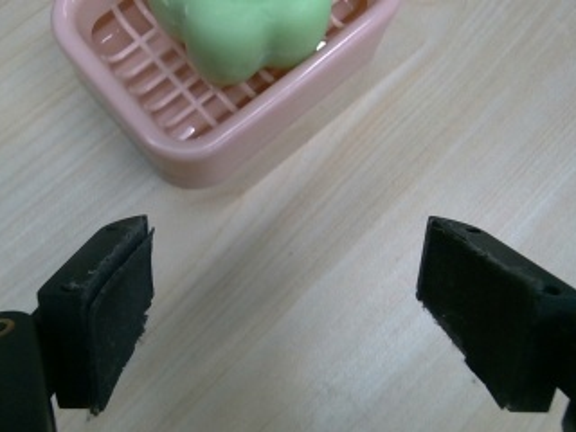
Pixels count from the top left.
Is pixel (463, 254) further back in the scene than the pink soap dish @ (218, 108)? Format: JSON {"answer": false}
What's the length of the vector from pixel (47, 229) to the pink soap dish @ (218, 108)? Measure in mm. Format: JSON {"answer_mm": 84}
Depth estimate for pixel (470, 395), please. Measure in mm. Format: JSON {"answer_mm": 166}
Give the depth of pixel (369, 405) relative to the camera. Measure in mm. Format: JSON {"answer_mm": 158}
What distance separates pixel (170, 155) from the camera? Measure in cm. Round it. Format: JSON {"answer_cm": 13}
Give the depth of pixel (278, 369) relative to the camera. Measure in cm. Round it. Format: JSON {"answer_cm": 15}
